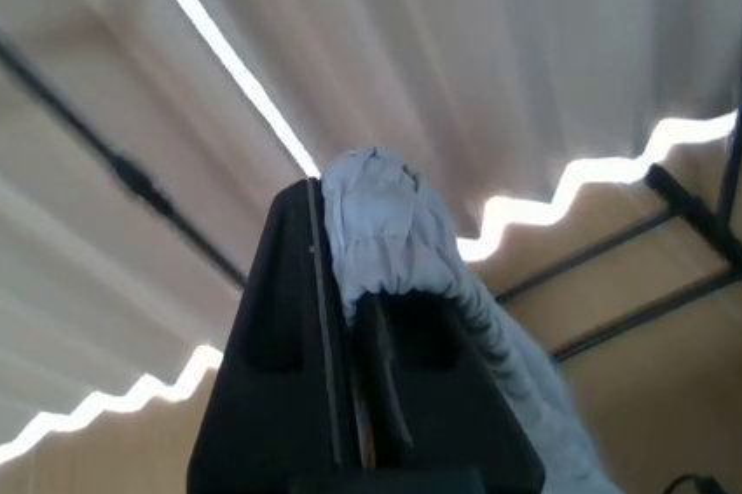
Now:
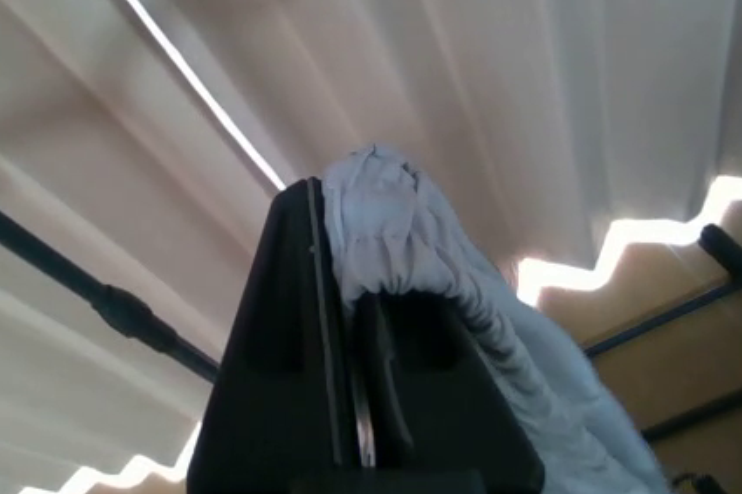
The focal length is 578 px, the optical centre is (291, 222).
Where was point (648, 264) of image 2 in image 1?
[599, 200]
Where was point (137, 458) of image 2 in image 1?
[143, 377]
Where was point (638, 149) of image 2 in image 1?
[583, 88]
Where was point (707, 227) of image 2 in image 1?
[651, 167]
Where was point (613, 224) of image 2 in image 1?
[569, 166]
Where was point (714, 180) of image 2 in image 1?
[657, 123]
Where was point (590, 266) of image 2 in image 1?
[548, 200]
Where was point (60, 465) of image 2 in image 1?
[72, 386]
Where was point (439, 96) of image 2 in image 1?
[401, 32]
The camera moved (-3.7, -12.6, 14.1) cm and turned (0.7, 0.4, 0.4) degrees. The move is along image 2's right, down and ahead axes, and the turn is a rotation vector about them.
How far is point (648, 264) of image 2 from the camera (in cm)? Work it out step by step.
Match in image 1: (599, 200)
Lens distortion: small
With the camera's turn undone = (599, 200) rotated by (-0.7, -0.4, -0.4) degrees = (594, 205)
Disparity in y = 205 - 264 = -59 px
Pixels from centre = 205 - 222 = -17 px
Depth = (focal length × move down - pixels from centre × move ahead) / disparity = (578 × (-12.6) - (-17) × 14.1) / (-59) = (-7282.8 - (-239.7)) / (-59) = -7043.1 / (-59) = 119.4 cm
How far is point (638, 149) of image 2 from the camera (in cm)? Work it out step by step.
Match in image 1: (583, 88)
Lens distortion: small
With the camera's turn undone = (583, 88) rotated by (-0.7, -0.4, -0.4) degrees = (576, 94)
Disparity in x = 576 - 638 = -62 px
Pixels from centre = 576 - 291 = 285 px
Depth = (focal length × move right - pixels from centre × move ahead) / disparity = (578 × (-3.7) - 285 × 14.1) / (-62) = (-2138.6 - 4018.5) / (-62) = -6157.1 / (-62) = 99.3 cm
